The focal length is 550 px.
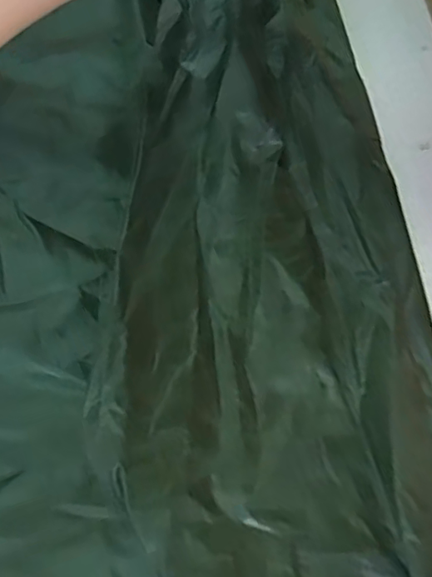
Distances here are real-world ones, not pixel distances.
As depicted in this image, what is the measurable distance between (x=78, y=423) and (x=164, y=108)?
240mm

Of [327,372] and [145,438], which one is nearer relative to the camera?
[145,438]

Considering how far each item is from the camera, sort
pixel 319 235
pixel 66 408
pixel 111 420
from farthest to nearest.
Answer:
1. pixel 319 235
2. pixel 66 408
3. pixel 111 420

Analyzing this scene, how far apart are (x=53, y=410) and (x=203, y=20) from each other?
1.033 feet

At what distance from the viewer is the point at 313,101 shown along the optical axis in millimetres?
437

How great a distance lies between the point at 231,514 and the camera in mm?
373

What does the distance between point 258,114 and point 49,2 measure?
0.17m

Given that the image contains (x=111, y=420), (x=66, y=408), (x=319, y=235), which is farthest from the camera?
(x=319, y=235)

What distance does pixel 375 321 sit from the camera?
42.4cm

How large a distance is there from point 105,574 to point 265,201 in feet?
0.89

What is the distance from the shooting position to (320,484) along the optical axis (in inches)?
15.73

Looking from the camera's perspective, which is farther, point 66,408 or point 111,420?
point 66,408

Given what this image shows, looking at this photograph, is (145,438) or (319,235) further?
(319,235)

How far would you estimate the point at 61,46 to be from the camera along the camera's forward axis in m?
0.46

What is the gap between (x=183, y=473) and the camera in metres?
0.36

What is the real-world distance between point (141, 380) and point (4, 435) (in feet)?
0.34

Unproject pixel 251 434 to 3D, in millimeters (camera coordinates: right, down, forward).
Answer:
(19, 94, 395)

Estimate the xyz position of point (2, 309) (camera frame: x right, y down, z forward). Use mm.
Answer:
(-160, 15, 395)

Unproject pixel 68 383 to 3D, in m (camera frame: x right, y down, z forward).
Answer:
(-0.107, 0.065, 0.389)

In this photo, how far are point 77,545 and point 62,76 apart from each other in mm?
365

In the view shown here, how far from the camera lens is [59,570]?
1.187 feet

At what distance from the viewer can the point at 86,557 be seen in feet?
1.20

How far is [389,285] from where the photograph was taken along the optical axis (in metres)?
0.42
